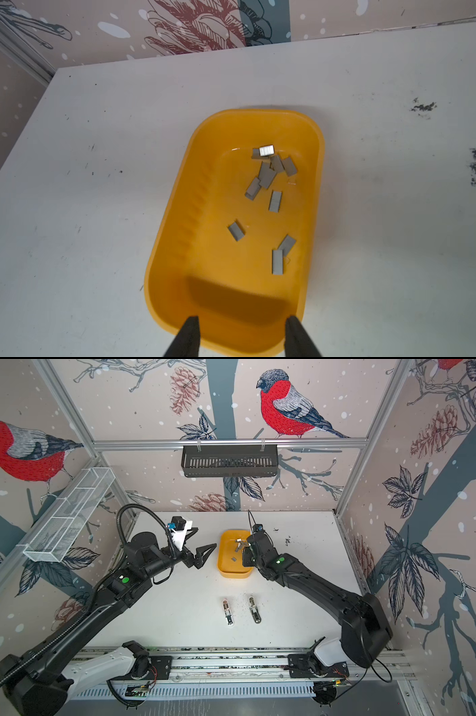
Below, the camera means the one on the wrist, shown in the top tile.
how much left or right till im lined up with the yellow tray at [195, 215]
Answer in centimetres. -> Left by 5.9 cm.
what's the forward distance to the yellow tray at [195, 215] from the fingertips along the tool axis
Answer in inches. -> 8.0 in.
